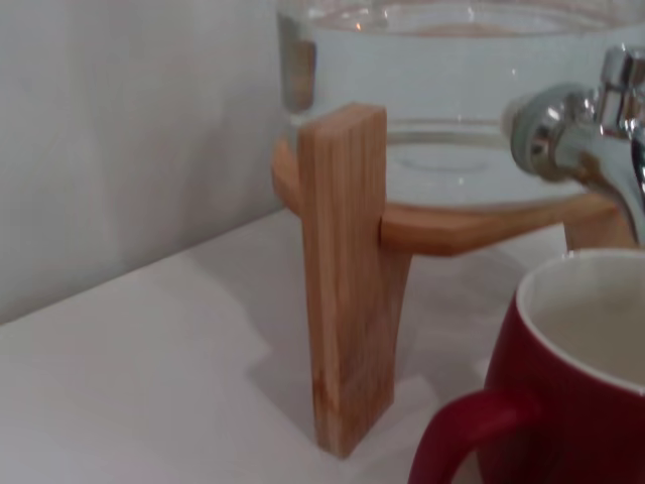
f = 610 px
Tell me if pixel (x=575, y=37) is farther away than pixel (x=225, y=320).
No

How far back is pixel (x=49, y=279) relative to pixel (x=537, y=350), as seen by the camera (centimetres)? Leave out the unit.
18.4

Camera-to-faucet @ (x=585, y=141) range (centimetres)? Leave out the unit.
19.7

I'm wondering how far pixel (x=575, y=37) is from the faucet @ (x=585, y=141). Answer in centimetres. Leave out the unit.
3.3

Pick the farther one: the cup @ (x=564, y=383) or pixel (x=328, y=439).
pixel (x=328, y=439)

